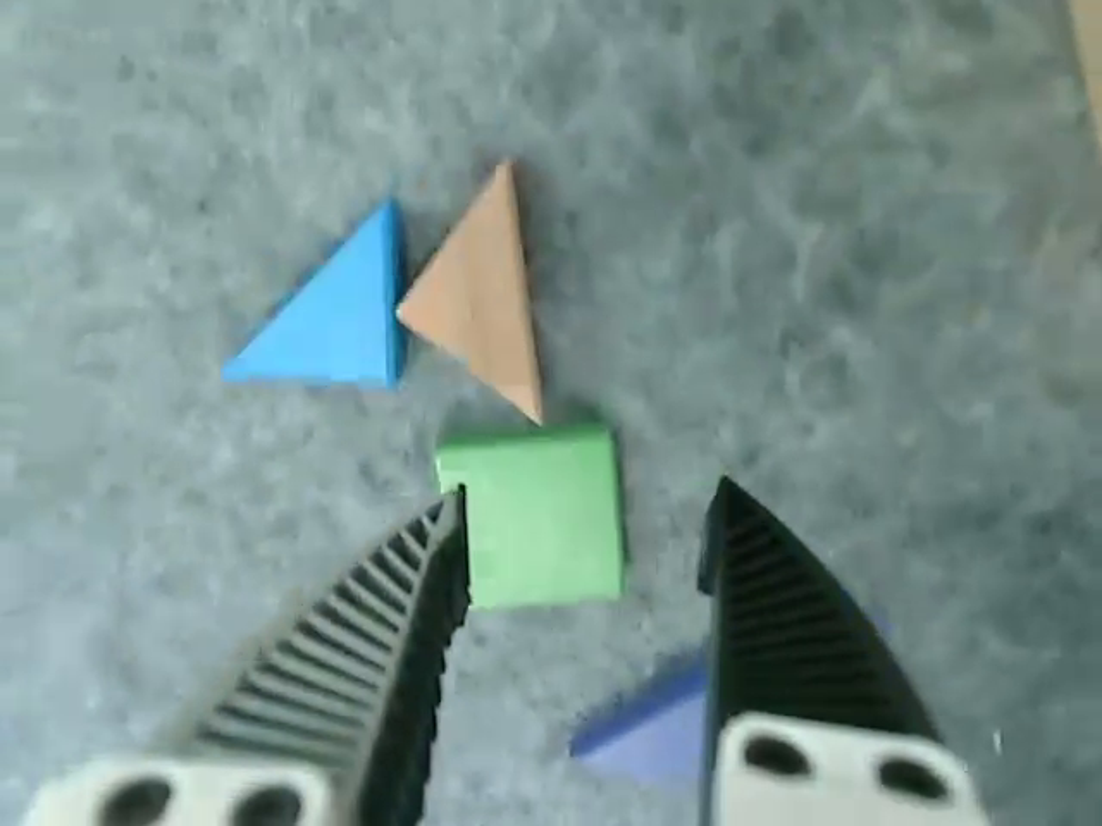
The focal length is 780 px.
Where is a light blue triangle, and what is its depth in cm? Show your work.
Position in the image: (329, 319)
Edge pixels: (303, 283), (398, 375)
Size in pixels = sqrt((398 - 303)^2 + (375 - 283)^2) = 132 px
Actual size: about 2.5 cm
Depth = focal length * actual size / size in pixels = 780 * 2.5 / 132 = 14.8 cm
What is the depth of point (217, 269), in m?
0.15
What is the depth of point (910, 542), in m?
0.16
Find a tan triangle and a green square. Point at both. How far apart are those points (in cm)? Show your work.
Tan triangle: at (484, 302), depth: about 14.4 cm
Green square: at (536, 515), depth: about 15.6 cm
Gap in the image plane: about 4.2 cm
Depth gap = 15.6 - 14.4 = 1.2 cm
Straight-line distance = sqrt(gap in the image plane^2 + depth gap^2) = sqrt(4.2^2 + 1.2^2) = 4.4 cm
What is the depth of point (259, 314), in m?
0.16
